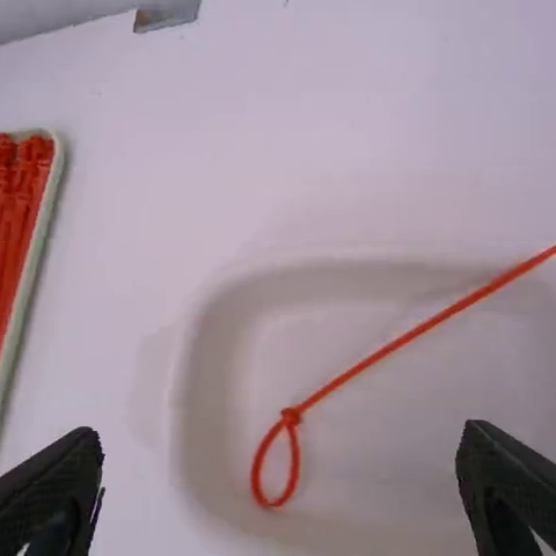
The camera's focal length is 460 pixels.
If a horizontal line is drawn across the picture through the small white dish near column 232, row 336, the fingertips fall below it.
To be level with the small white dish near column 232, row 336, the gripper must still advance 14.7 centimetres.
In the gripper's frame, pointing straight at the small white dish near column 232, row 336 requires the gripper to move down.
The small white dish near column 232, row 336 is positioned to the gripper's left.
